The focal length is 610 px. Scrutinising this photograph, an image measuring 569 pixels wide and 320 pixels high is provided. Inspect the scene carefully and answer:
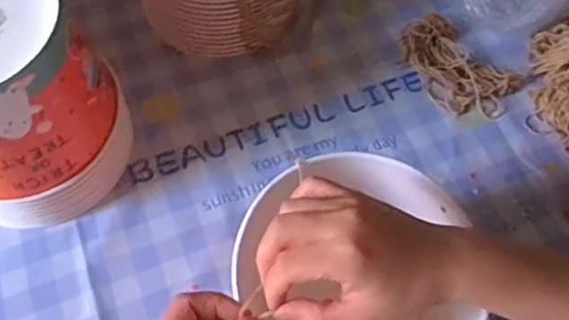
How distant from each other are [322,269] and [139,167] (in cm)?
29.3

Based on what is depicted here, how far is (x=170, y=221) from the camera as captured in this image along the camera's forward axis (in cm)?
55.6

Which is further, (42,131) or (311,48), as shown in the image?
(311,48)

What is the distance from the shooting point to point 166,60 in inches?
24.51

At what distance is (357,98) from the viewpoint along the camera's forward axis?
0.618 metres

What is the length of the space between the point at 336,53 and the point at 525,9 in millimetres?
200

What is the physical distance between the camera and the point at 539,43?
63.8 cm

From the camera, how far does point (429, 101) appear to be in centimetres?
61.6

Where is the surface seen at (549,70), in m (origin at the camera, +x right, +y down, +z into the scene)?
(0.271, -0.093, 0.615)

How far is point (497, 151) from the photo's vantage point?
599 mm

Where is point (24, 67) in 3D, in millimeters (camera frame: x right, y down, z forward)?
(-173, -62, 402)

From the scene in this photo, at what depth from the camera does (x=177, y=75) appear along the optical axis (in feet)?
2.011

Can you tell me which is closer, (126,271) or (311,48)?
(126,271)

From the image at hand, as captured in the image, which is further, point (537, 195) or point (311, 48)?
point (311, 48)

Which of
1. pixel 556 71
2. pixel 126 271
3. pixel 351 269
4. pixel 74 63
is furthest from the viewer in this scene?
pixel 556 71

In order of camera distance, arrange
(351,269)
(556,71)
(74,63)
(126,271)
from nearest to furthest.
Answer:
(351,269)
(74,63)
(126,271)
(556,71)

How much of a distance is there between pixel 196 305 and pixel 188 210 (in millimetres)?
212

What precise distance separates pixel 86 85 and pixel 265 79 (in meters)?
0.197

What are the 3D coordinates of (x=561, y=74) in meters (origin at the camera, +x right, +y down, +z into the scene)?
(0.279, -0.087, 0.607)

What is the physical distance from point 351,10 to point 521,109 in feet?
0.686

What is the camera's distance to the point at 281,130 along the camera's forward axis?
59.9 centimetres

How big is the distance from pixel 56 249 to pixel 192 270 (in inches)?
4.69

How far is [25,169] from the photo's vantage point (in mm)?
472
